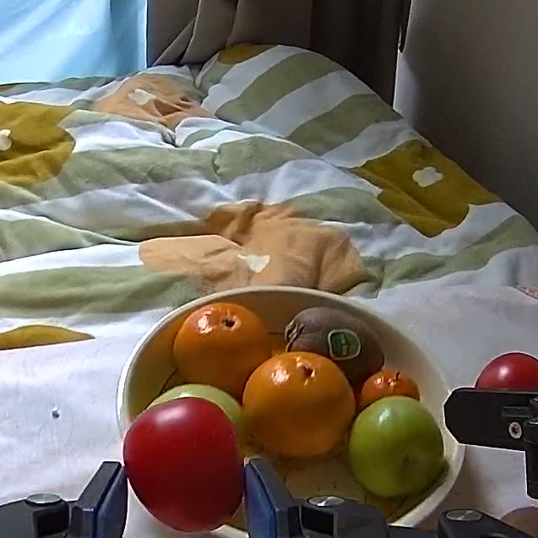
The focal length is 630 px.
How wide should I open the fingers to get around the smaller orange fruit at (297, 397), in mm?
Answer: 60 millimetres.
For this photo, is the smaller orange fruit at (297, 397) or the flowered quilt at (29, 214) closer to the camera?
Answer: The smaller orange fruit.
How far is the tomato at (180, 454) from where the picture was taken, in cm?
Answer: 13.8 centimetres.
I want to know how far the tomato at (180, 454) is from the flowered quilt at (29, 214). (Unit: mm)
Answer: 771 millimetres.
